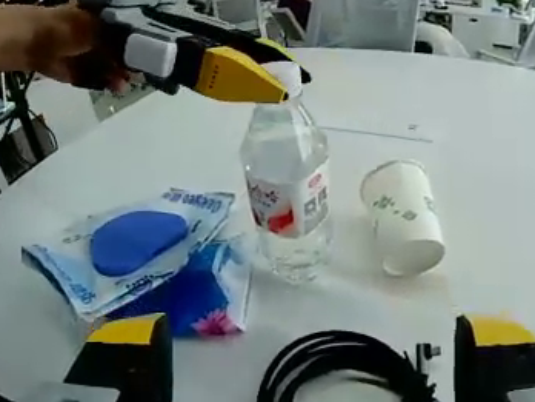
Check whether the paper cup at [405, 217] measures more than 4 cm from side to side. Yes or no? yes
Could you estimate how far the paper cup at [405, 217] is from the camera? A rough figure will do. The depth is 25 cm.
